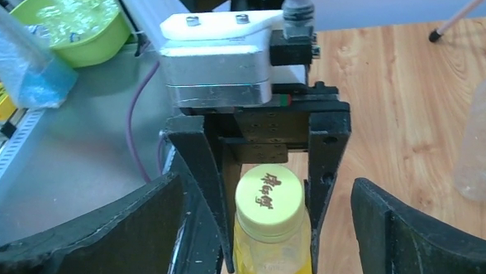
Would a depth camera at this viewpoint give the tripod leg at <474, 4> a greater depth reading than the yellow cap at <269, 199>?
Yes
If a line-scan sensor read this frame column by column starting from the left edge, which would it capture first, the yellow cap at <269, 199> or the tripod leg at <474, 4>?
The yellow cap
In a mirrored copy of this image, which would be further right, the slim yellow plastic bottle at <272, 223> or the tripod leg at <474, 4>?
The slim yellow plastic bottle
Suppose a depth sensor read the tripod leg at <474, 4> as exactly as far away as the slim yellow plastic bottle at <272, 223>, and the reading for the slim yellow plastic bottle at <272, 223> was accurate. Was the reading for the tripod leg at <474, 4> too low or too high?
Too low
